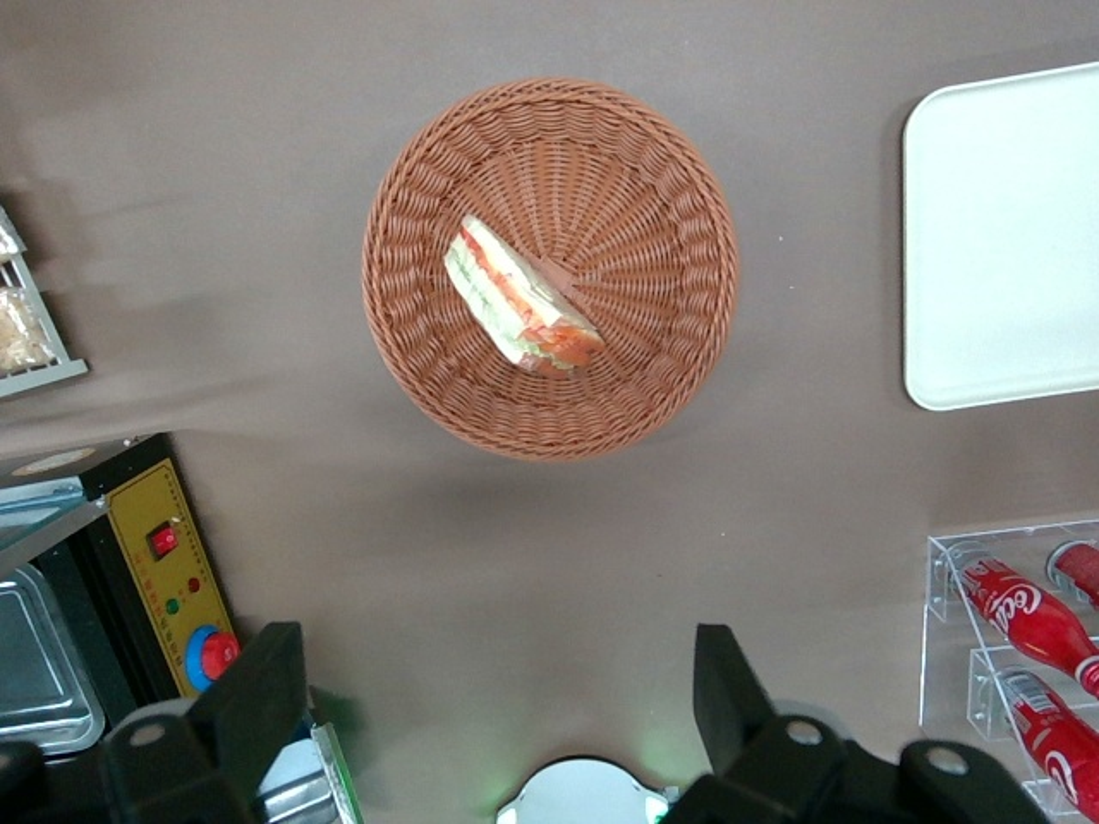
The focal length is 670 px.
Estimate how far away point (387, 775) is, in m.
0.725
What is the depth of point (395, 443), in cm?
61.7
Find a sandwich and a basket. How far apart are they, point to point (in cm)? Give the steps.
Sandwich: pixel (519, 297), depth ≈ 47.1 cm
Basket: pixel (668, 361), depth ≈ 55.8 cm
Offset in the image plane ≈ 12.6 cm
Depth offset = 55.8 − 47.1 = 8.7 cm
Straight-line distance = √(offset in the image plane² + depth offset²) = √(12.6² + 8.7²) = 15.3 cm
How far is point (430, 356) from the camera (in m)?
0.566
